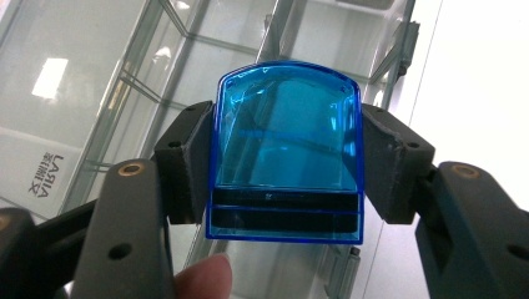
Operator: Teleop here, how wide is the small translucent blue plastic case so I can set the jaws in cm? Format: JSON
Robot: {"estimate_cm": 4.9}
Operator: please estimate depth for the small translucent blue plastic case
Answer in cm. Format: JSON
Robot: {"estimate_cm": 8.6}
